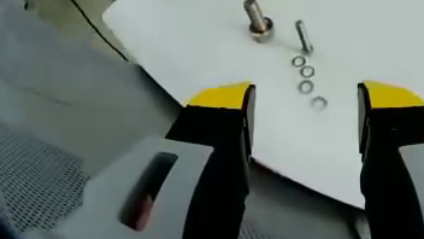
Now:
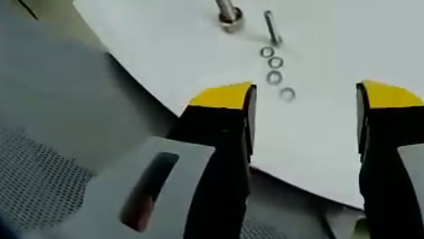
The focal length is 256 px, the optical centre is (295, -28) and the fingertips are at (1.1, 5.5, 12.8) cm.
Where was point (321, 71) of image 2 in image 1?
[352, 79]
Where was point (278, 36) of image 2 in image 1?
[310, 45]
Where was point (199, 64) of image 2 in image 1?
[230, 75]
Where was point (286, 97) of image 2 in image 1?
[318, 106]
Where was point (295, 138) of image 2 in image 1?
[325, 146]
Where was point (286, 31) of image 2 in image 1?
[316, 41]
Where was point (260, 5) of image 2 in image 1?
[291, 15]
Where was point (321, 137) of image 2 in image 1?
[350, 144]
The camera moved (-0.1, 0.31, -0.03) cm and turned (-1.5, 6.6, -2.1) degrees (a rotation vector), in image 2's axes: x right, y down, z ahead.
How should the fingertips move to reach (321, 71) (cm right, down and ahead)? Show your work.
Same point in image 1: (352, 79)
Lens distortion: too large to triangulate
Depth by eye: about 28.8 cm
Right of the camera: about 3.0 cm
Down from the camera: about 11.8 cm
From the fingertips = (right, down, depth) - fingertips = (3.0, 11.8, 28.8) - (1.1, 5.5, 12.8) = (1.9, 6.3, 16.0) cm
Between the fingers? no
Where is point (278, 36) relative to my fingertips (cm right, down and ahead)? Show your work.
Same point in image 1: (310, 45)
Lens distortion: small
Corrected for the turn = (310, 45) rotated by (1.5, -6.6, 2.1) degrees = (278, 38)
Disparity in y = 38 - 36 = 2 px, too small to triangulate
Depth by eye: about 32.8 cm
Right of the camera: about -2.2 cm
Down from the camera: about 8.4 cm
From the fingertips = (right, down, depth) - fingertips = (-2.2, 8.4, 32.8) - (1.1, 5.5, 12.8) = (-3.3, 2.9, 20.0) cm
Between the fingers? no
